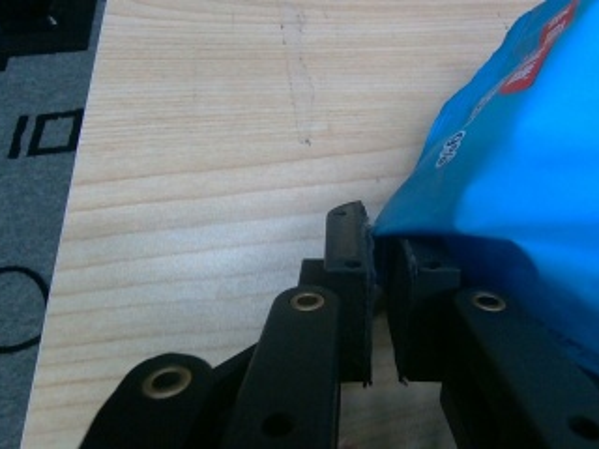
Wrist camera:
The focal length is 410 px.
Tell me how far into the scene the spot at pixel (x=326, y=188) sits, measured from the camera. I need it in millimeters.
around 137 mm
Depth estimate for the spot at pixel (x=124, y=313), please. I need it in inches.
around 4.8 in
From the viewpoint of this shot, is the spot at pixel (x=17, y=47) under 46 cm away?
no
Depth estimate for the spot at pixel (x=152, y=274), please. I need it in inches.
around 5.0 in
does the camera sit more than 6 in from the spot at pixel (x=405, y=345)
no
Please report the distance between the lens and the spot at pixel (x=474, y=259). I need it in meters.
around 0.079 m
